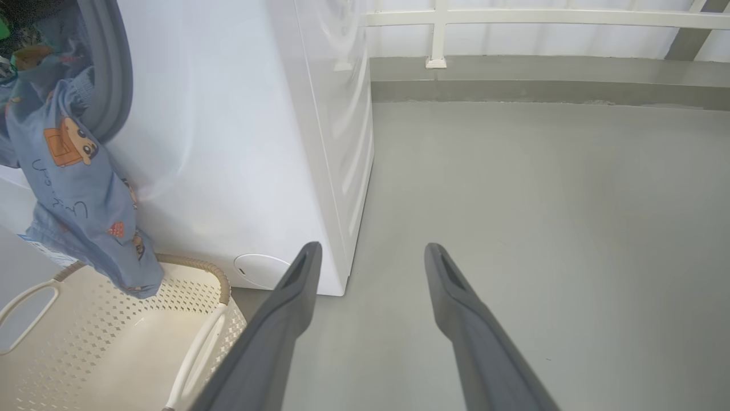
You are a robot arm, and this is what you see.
[request] What's the distance from my viewpoint to the surface at x=509, y=316, in cm? Answer in JSON.
[reply] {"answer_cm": 41.0}
[request] Which sits further from the lens, the surface at x=218, y=37 or the surface at x=644, y=51? Answer in JSON.
[reply] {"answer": "surface at x=644, y=51"}
[request] Find the depth of the surface at x=421, y=373. Give it in cm. Answer in JSON.
[reply] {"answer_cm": 37.0}
[request] Checking: how far is the surface at x=135, y=328 from the surface at x=509, y=316, in cm? Answer in JSON.
[reply] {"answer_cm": 60.7}
[request] How much is the distance from the surface at x=644, y=51 to the surface at x=154, y=343, in cm? Answer in JSON.
[reply] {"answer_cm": 155.4}
[request] Camera-to-surface at x=154, y=343 range, in cm? Answer in JSON.
[reply] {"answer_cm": 45.2}
[request] Which is at a greater distance from the camera, the surface at x=135, y=328 or the surface at x=248, y=90? Answer in JSON.
[reply] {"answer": "surface at x=135, y=328"}
